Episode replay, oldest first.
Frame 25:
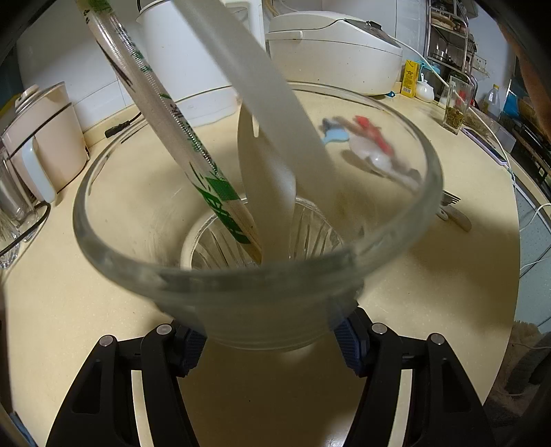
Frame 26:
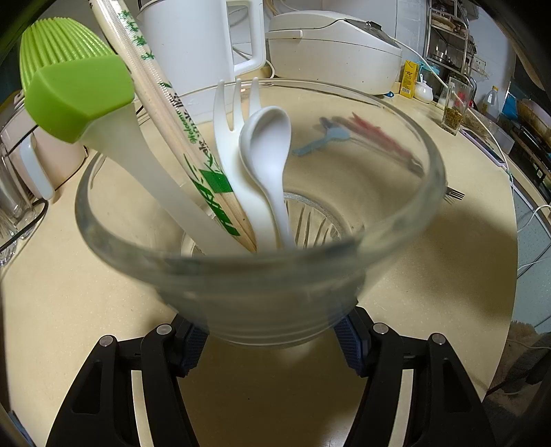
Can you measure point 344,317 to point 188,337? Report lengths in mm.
68 millimetres
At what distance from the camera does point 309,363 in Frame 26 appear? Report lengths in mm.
100 millimetres
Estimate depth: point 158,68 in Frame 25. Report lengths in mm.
208 millimetres
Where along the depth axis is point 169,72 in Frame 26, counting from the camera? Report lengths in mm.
216 millimetres
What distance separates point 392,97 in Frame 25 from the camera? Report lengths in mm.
421 millimetres
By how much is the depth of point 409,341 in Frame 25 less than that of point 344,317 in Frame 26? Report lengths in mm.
23 millimetres
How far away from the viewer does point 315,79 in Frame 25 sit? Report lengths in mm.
365 millimetres
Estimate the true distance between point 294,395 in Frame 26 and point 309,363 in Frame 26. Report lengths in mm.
21 millimetres
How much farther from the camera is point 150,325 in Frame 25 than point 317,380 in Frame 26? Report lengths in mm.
20 millimetres
